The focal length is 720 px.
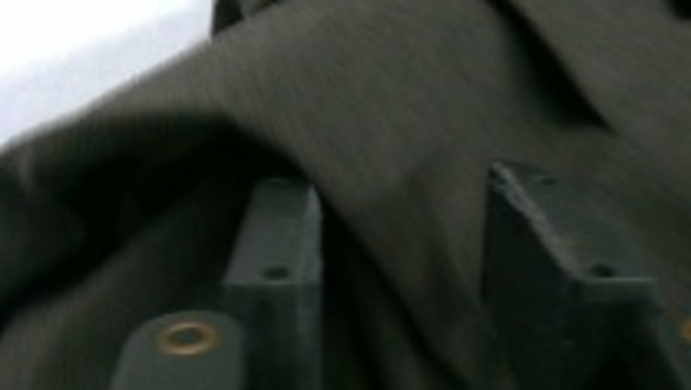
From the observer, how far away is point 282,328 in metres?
0.08

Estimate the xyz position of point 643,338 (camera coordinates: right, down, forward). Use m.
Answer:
(0.031, 0.015, 0.074)

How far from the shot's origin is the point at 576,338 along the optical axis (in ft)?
0.25

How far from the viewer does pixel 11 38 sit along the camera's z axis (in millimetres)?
180

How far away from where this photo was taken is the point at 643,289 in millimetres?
75

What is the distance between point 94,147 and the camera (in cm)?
11.7

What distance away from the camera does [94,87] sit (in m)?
0.18

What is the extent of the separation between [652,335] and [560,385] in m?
0.01

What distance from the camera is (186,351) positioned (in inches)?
2.67

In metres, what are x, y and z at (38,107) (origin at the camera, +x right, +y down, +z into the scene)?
(-0.076, -0.022, 0.176)

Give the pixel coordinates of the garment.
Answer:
(570, 57)

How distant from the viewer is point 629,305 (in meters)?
0.08
